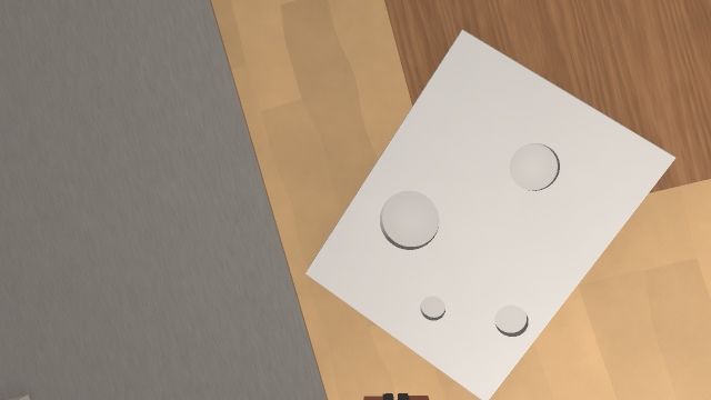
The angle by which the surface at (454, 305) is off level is 0°.
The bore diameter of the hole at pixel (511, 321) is 1 in.
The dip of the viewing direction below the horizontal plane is 78°.
